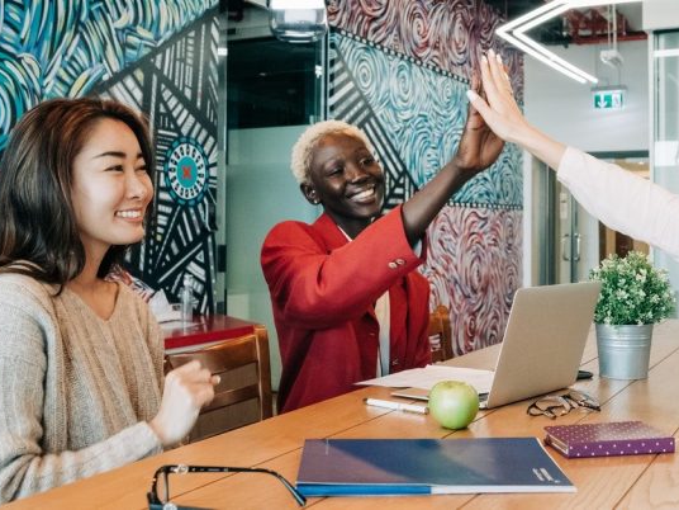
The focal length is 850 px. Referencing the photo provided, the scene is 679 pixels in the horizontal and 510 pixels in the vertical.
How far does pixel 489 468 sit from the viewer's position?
1.27 m

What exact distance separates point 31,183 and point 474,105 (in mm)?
952

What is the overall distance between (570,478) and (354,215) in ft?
5.71

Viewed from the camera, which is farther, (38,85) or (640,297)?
(38,85)

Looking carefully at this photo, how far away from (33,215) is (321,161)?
1.29 m

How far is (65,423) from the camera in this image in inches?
61.4

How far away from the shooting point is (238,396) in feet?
7.04

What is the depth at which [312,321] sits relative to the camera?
2455 millimetres

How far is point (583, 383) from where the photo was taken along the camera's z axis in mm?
2022

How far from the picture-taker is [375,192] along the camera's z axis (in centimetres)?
289

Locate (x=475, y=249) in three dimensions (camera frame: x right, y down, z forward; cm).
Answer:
(118, -5, 728)

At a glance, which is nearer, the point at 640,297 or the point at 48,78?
the point at 640,297

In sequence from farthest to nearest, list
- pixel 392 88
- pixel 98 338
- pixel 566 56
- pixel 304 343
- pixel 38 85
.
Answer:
pixel 566 56 → pixel 392 88 → pixel 38 85 → pixel 304 343 → pixel 98 338

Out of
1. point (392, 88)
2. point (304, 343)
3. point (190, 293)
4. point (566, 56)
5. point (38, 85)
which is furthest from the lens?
point (566, 56)

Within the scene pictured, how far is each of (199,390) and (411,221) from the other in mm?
841

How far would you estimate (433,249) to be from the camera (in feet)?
21.2

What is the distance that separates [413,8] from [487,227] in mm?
2178

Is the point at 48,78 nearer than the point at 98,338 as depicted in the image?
No

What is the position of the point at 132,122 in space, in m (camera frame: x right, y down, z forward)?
(-0.44, -0.29, 1.90)

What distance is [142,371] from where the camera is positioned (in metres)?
1.86

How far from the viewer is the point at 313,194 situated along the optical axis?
2955mm

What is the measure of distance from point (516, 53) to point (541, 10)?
218 inches

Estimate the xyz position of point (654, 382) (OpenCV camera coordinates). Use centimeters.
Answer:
(79, 32, 204)
